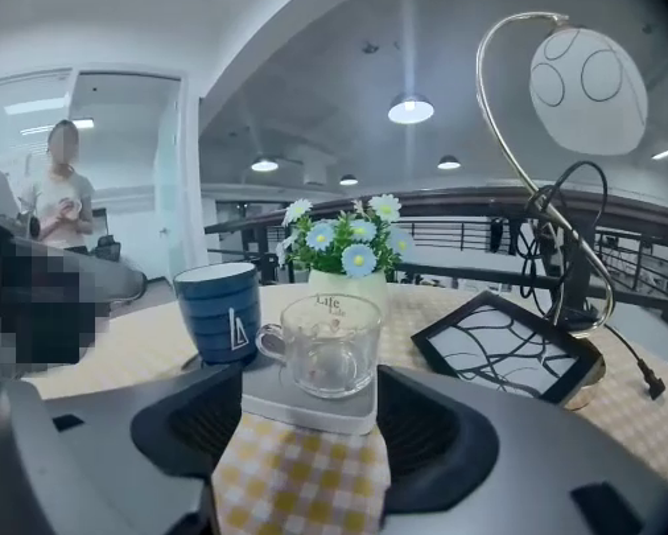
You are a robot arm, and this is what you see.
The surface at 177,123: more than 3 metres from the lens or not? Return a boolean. false
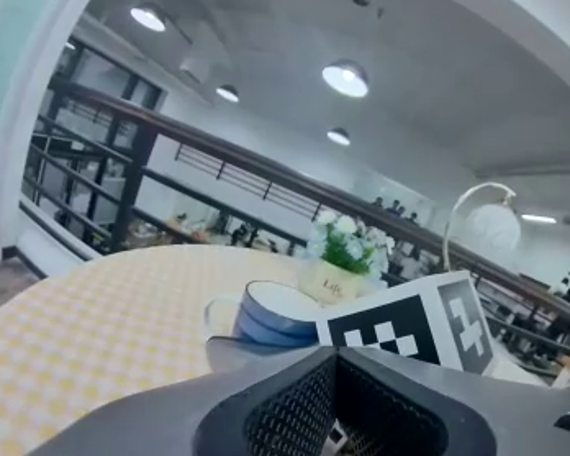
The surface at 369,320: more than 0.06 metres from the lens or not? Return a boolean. true
